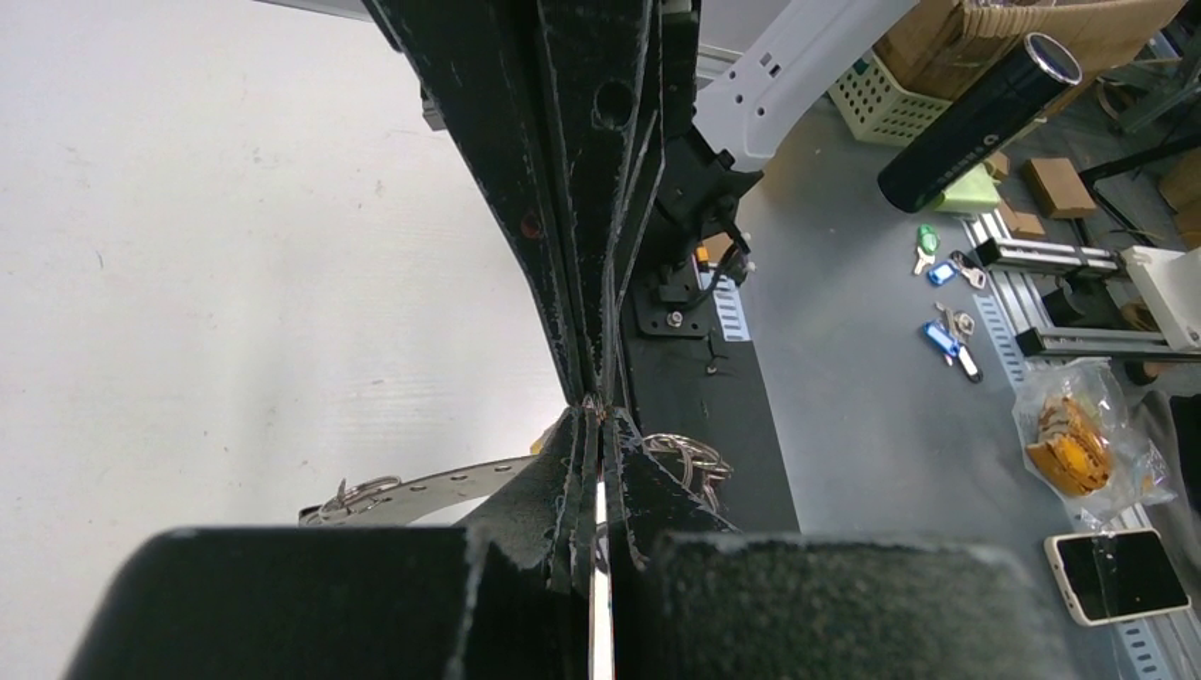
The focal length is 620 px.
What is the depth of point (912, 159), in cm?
72.1
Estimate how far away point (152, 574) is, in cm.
3.2
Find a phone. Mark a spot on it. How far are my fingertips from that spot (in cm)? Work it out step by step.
Where the fingertips would meet: pixel (602, 421), depth: about 14.9 cm
Phone: pixel (1111, 567), depth: about 59.9 cm
Forward = object depth - fingertip depth = 59.9 - 14.9 = 45.0 cm
Right of the fingertips: about 49.8 cm
Down from the fingertips: about 20.1 cm
Distance = sqrt(forward^2 + right^2 + down^2) = sqrt(45.0^2 + 49.8^2 + 20.1^2) = 70.1 cm
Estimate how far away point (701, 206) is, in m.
0.500
